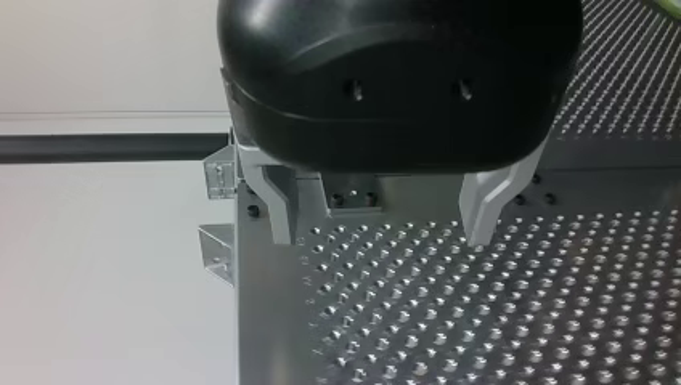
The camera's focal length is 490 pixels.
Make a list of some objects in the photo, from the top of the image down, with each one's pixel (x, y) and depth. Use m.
- black bar: [174, 146], 0.522 m
- small metal bracket: [219, 167], 0.483 m
- small metal bracket: [344, 194], 0.429 m
- small metal bracket: [217, 241], 0.408 m

